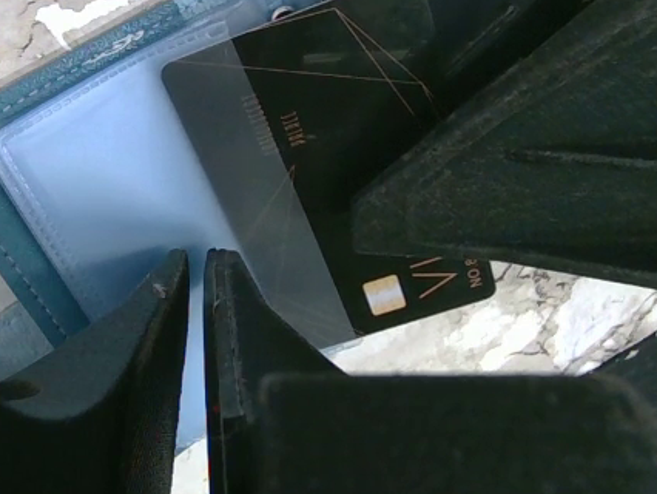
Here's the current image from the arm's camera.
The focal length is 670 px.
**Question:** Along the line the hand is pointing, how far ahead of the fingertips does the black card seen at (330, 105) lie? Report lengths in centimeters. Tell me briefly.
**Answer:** 2.6 centimetres in the pointing direction.

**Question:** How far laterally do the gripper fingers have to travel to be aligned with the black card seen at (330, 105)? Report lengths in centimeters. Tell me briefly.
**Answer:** About 3.0 centimetres right.

